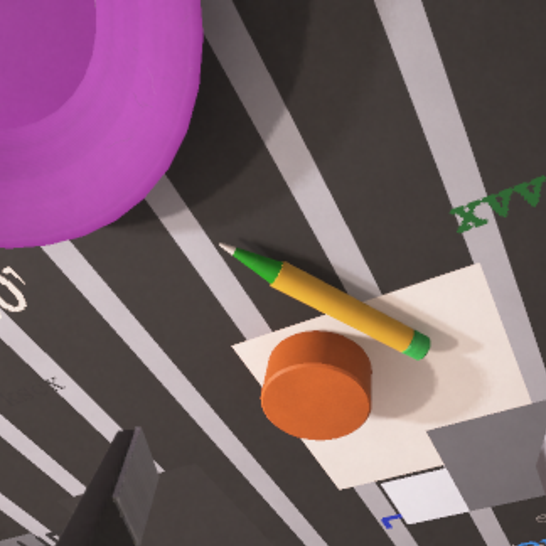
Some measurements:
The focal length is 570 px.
[request] Tool tip moves 5.1 centimetres along its heading. Still short of the cylinder seen at (x=317, y=386) afterwards? True or false?
[reply] True
[request] How close are the fingertips to the marker seen at (x=334, y=304), distance-wise, in centimetres? Roughly is fine. Write numbers in words.
[reply] Ten centimetres
[request] Need the left-right offset of the cylinder seen at (x=317, y=386) wrt the fingertips. In centimetres, please. Roughly is fine. Write numbers in words.
[reply] Left: one centimetre
[request] Q: lateral offset of the spot at pixel (x=361, y=535) from the end effector's fingertips. In centimetres, please. Roughly is fine. Write numbers in words.
[reply] Right: one centimetre
[request] What distance is the spot at pixel (x=361, y=535) from the camera at, in centimetres? Roughly is fine. Write numbers in words.
[reply] Thirty-four centimetres
[request] How far is it, along the gripper's heading, from the fingertips to the spot at pixel (x=481, y=342), in centimetres? Roughly is fine. Write numbers in words.
[reply] Ten centimetres
